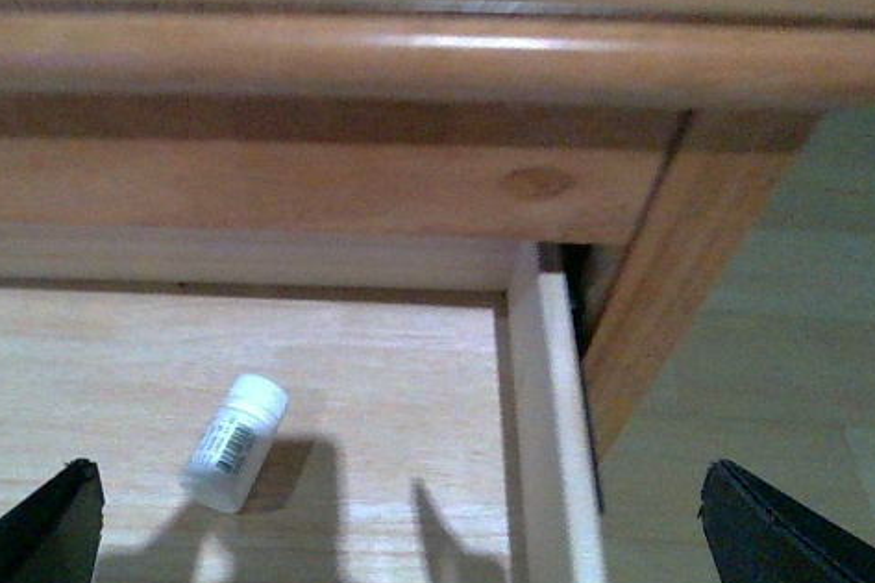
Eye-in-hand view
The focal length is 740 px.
**Along the gripper's pointing direction, how far is the fingertip plane from the bottle? Round it. Don't use digits.**
Sixteen centimetres

**Gripper needs to go left or right to reach the bottle?**
Left

